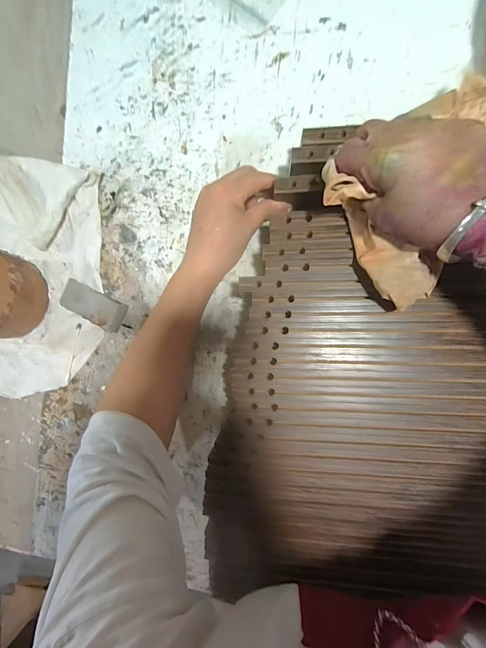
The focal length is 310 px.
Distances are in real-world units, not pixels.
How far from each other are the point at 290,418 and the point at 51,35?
54.5 centimetres

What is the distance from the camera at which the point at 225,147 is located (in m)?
0.37

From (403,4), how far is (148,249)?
0.37 meters

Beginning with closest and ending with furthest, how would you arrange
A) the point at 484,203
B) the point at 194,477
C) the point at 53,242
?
the point at 484,203 → the point at 194,477 → the point at 53,242

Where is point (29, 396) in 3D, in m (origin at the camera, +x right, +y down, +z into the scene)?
(-0.279, 0.096, 0.373)

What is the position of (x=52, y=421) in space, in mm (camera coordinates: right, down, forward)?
(-241, 125, 361)

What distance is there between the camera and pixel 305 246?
31.3 cm

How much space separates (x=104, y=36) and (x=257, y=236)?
1.002 ft

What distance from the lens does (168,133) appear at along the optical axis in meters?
0.38

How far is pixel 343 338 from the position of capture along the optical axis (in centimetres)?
30.7

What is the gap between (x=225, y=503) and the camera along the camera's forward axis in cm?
29.5

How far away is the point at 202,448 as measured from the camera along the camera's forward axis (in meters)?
0.34

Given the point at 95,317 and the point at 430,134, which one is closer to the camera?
the point at 430,134

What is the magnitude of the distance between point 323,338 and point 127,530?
0.765 feet

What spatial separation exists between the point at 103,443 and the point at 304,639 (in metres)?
0.20

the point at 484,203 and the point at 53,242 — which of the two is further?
the point at 53,242

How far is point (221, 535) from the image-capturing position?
289 mm

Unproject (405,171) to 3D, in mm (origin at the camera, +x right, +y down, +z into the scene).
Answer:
(110, -102, 231)

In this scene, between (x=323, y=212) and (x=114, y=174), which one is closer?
(x=323, y=212)

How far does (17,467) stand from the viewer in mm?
369

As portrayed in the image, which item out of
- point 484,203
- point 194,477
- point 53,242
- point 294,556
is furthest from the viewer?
point 53,242

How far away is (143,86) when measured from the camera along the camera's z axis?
1.266 ft

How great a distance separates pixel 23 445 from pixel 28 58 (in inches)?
19.52
